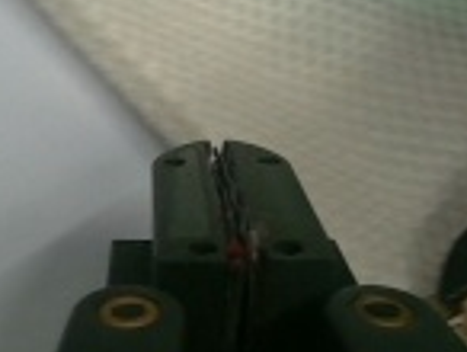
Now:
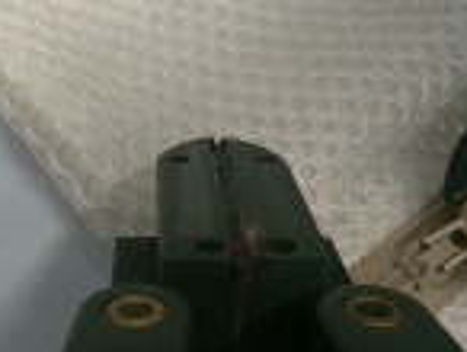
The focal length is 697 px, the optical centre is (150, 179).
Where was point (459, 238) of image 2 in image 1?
moved
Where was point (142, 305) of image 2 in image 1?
on the gripper
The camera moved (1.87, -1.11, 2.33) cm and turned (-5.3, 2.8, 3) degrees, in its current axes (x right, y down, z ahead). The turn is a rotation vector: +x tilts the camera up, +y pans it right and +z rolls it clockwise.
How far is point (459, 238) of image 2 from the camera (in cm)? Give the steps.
Same point in image 1: it moved, so can't triangulate
Depth: about 11.2 cm
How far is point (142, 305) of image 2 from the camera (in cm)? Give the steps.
Same point in image 1: it moves with the camera, so can't triangulate
Depth: about 7.0 cm
